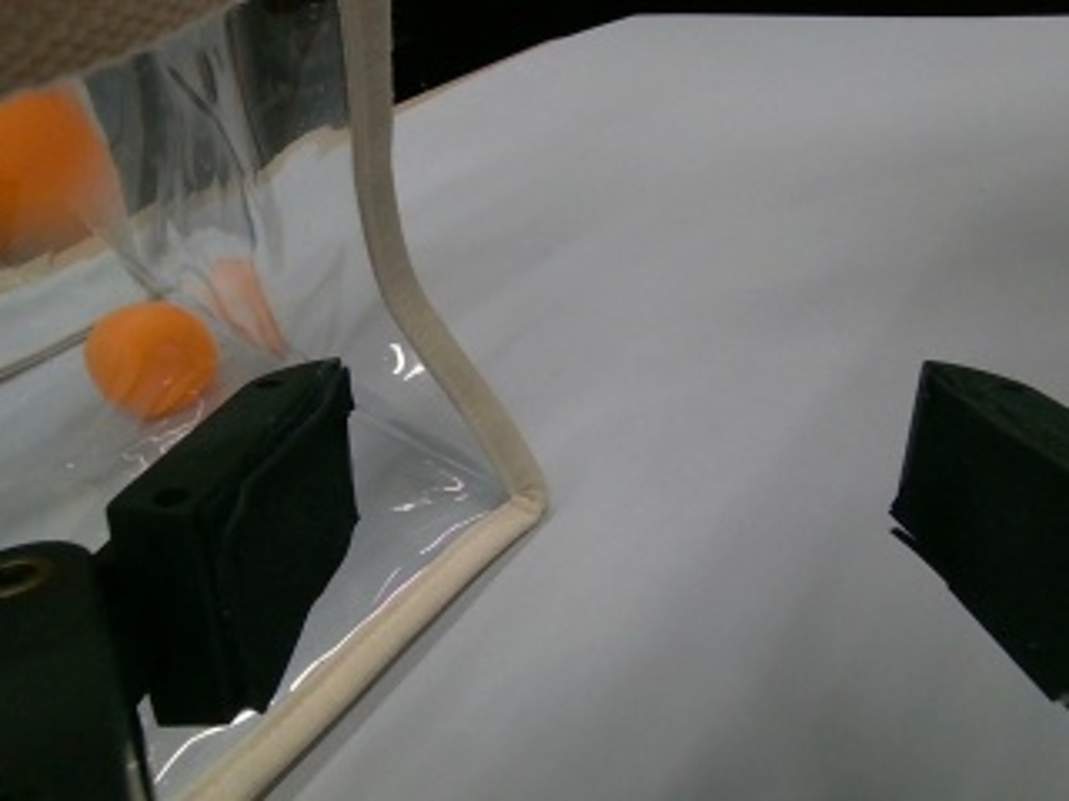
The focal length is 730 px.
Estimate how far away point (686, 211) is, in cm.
33.2
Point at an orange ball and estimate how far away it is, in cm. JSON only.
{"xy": [151, 358], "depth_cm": 24.4}
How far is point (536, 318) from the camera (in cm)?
27.7
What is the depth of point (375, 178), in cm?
16.1
